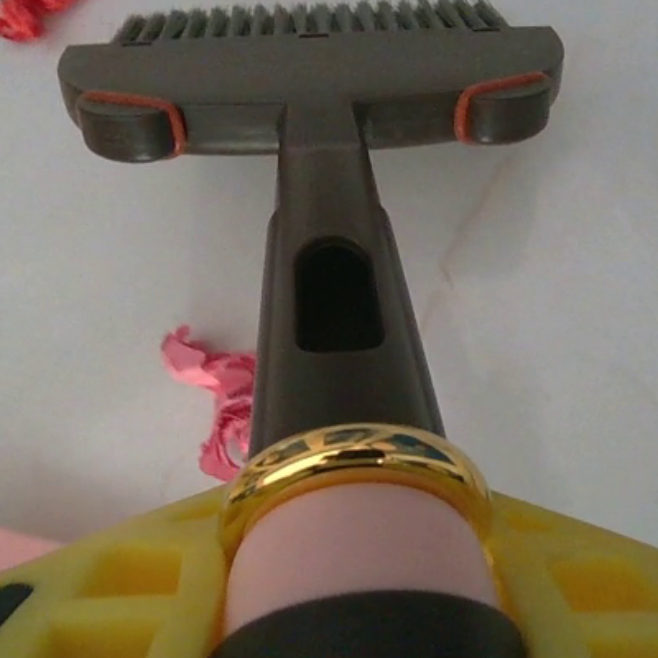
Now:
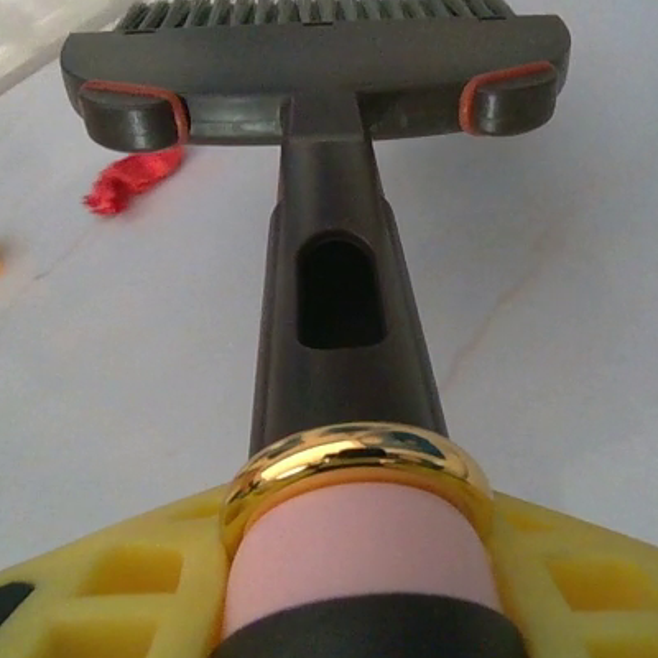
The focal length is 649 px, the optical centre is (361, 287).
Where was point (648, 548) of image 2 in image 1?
on the gripper
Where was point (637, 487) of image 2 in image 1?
[624, 337]
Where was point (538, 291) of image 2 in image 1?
[536, 155]
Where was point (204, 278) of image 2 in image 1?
hidden
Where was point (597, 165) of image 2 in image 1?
[593, 18]
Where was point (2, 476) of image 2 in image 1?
out of view
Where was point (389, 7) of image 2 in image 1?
moved
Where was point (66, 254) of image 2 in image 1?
out of view
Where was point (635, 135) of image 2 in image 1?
out of view
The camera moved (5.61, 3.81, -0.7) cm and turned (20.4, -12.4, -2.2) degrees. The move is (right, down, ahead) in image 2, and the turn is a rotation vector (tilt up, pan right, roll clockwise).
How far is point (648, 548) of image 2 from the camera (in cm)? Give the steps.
In image 1: it moves with the camera, so can't triangulate
Depth by eye ≈ 7.3 cm
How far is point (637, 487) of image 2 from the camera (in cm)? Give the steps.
In image 1: (624, 337)
Lens distortion: small
Without the rotation = (624, 337) rotated by (-20.4, 12.4, 2.2) degrees = (842, 629)
Parallax in x = 842 − 637 = 205 px
Pixels from centre = 842 − 361 = 481 px
Depth = (focal length × move right − pixels from centre × move ahead) / parallax = (649 × 5.61 − 481 × (-0.7)) / 205 = (3640.89 − (-336.7)) / 205 = 3977.59 / 205 = 19.4 cm
